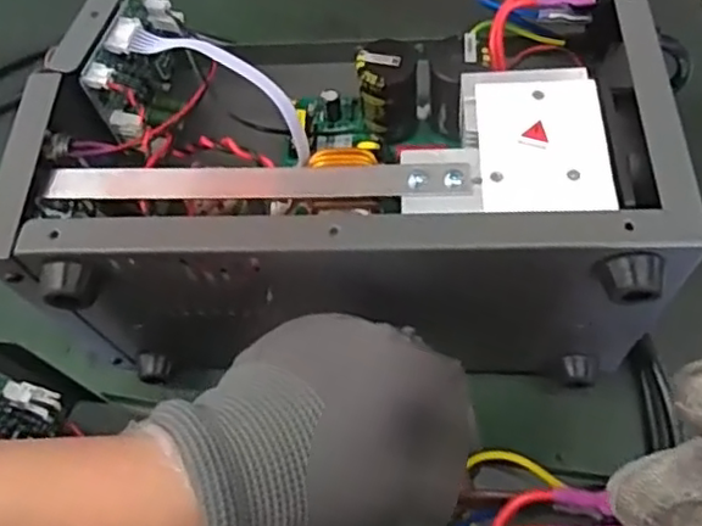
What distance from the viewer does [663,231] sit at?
0.876 ft

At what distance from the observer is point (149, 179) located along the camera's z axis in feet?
1.00

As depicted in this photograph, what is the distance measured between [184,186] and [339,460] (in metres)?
0.12

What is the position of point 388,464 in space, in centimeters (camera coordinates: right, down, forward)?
(1.3, 6.9, 27.3)

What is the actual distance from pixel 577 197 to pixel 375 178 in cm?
8.0

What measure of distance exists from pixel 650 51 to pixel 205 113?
23.1 cm

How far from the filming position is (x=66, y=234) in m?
0.29

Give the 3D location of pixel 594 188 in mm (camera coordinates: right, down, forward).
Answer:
(96, -31, 288)

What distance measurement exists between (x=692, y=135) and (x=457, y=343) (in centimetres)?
26.3

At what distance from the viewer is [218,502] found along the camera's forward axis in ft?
0.76

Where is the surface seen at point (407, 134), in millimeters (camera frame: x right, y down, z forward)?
(30, -71, 386)

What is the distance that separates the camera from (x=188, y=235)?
0.934ft

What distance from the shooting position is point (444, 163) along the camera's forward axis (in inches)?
11.75

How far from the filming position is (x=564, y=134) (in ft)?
0.98

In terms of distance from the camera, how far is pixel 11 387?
28.5 cm

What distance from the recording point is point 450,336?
32.0 centimetres
